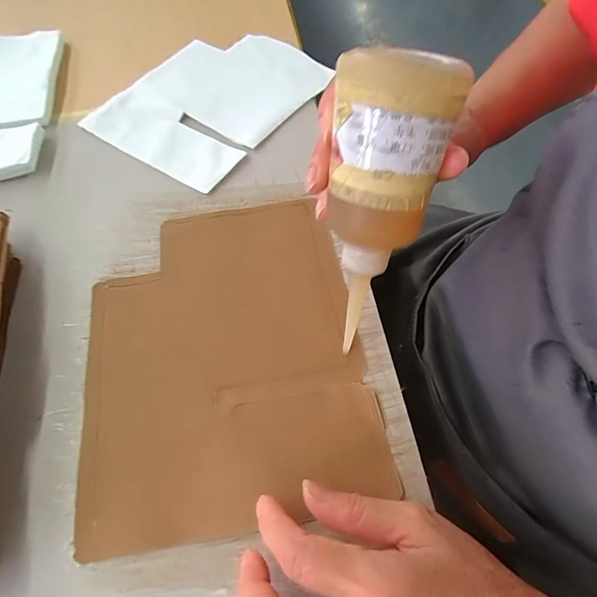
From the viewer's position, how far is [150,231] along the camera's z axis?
1.122 feet

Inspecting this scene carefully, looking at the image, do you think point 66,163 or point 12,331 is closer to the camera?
point 12,331

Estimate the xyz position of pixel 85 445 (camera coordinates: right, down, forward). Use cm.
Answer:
(-13.8, 9.5, 25.6)

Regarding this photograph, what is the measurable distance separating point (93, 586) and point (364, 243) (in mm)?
244

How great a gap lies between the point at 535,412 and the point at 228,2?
0.821 m

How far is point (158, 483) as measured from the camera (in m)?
0.239

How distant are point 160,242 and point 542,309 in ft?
0.946

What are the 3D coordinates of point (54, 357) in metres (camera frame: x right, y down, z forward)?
(-0.177, 0.043, 0.287)

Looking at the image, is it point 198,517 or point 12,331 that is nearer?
point 198,517

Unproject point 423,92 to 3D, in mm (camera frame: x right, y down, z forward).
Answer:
(55, -90, 173)

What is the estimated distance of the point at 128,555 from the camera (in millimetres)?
224

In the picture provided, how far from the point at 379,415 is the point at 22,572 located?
226 mm

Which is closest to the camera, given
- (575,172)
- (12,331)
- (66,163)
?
(575,172)

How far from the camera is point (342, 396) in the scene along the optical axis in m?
0.266

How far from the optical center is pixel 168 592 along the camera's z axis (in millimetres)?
218

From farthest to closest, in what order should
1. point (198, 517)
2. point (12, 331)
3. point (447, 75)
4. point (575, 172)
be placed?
point (12, 331), point (198, 517), point (575, 172), point (447, 75)

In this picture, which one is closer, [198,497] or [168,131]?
[198,497]

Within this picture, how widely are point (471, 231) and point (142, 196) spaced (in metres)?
0.321

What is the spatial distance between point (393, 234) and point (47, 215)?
0.305 m

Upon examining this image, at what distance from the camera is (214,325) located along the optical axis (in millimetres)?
295

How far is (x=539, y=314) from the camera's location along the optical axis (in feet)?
0.816

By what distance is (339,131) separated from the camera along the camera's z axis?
0.651 ft

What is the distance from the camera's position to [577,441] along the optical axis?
0.750 ft
